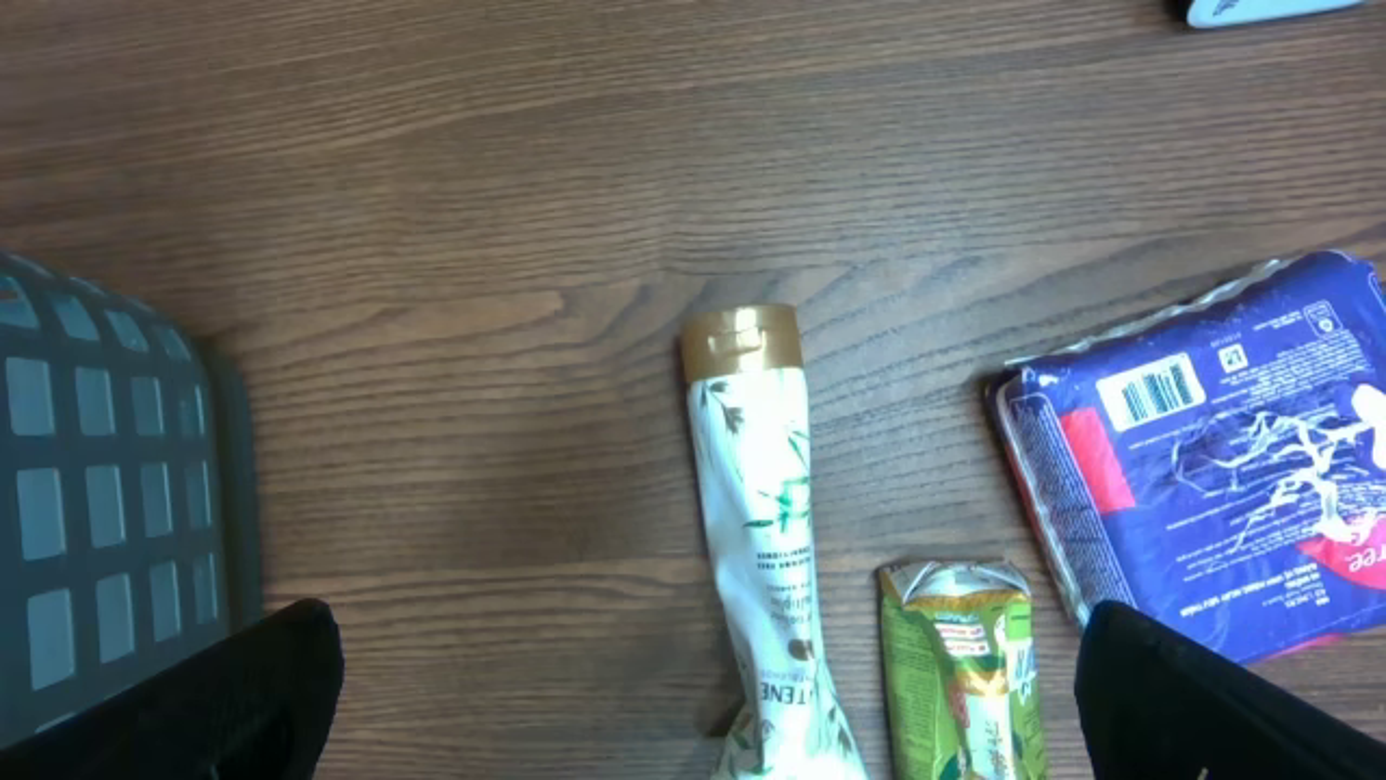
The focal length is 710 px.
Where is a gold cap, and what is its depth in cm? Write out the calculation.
Location: (739, 339)
Endpoints: (683, 349), (797, 332)
Size in pixels = sqrt((797 - 683)**2 + (349 - 332)**2) = 115 px
Physical size ~ 4.5 cm
Depth = focal length * physical size / size in pixels = 710 * 4.5 / 115 = 27.8 cm
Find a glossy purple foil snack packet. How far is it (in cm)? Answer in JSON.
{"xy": [1192, 430], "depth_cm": 24.3}
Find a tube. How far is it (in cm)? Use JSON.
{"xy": [791, 739], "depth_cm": 24.8}
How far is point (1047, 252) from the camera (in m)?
0.307
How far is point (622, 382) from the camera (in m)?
0.317
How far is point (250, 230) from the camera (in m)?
0.335
